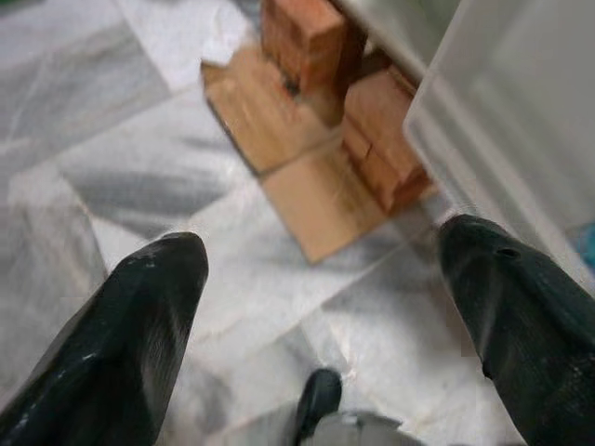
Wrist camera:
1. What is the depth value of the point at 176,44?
1.011 metres.
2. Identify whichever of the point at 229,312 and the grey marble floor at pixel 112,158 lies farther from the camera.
The grey marble floor at pixel 112,158.
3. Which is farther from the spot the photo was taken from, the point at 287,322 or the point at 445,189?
The point at 287,322.
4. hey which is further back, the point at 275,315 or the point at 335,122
The point at 335,122.
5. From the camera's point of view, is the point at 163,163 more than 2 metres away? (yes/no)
No.
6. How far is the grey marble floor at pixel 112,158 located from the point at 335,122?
0.537 metres.
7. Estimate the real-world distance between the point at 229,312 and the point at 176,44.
0.737 metres.
